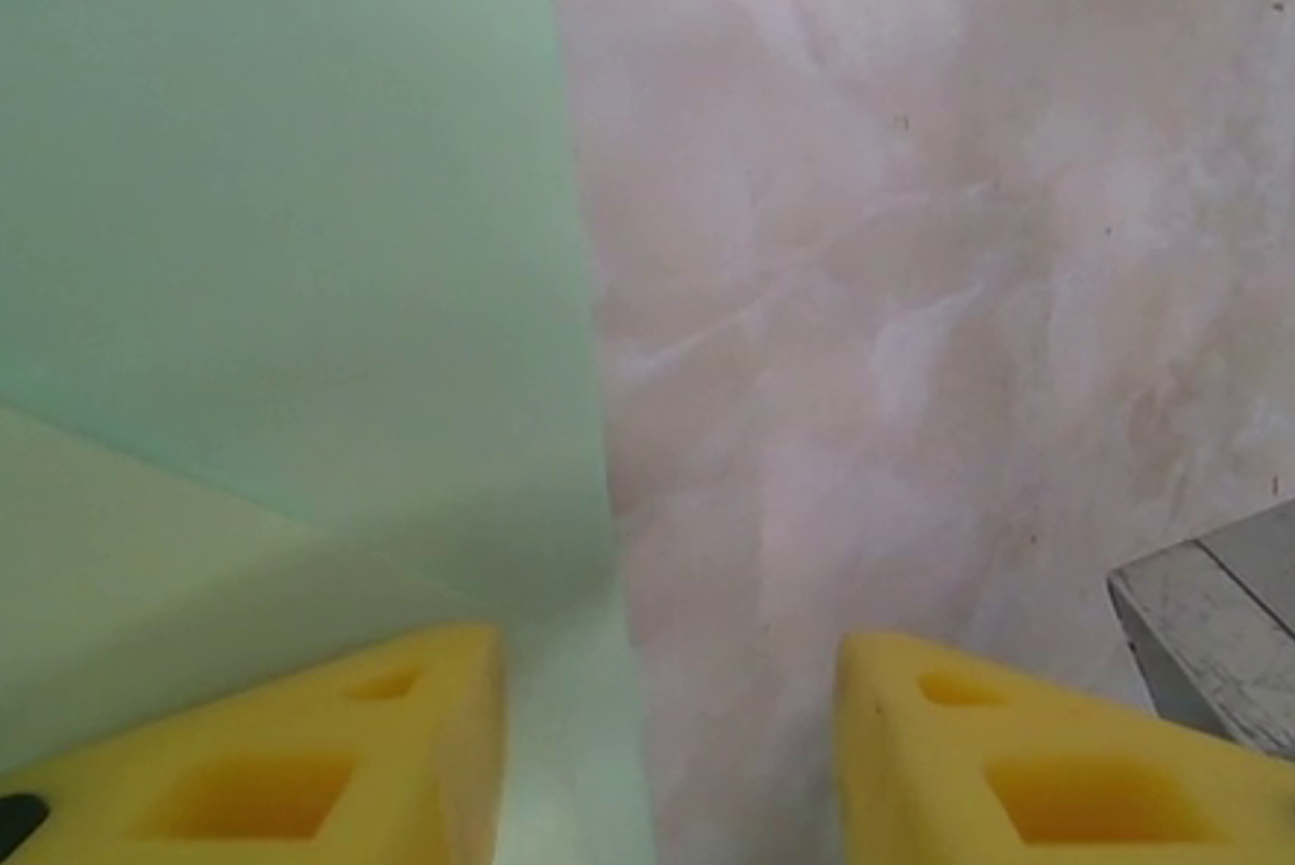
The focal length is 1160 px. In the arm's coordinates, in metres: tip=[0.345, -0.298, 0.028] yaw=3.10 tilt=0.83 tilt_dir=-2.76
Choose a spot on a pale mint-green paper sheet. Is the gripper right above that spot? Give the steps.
Pale mint-green paper sheet: pixel (206, 192)
Spot straight below the gripper: (568, 631)
Gap right in the picture ≈ -0.031 m
Gap up in the picture ≈ 0.041 m
Picture right, in the arm's axes = (cos(yaw), sin(yaw)) = (cos(3.10), sin(3.10)) = (-0.999, 0.042)
Picture up, in the arm's axes = (-sin(yaw), cos(yaw)) = (-0.042, -0.999)
Move = gap right × picture right + gap up × picture up = -0.031 × (-0.999, 0.042) + 0.041 × (-0.042, -0.999) = (0.029, -0.042) m
Target = tip + move = (0.345, -0.298) + (0.029, -0.042) = (0.374, -0.340) m
Distance to move = √(0.029² + (-0.042)²) = 0.051 m
Lined up (within 0.02 m)? 0.051 ≥ 0.02, so no
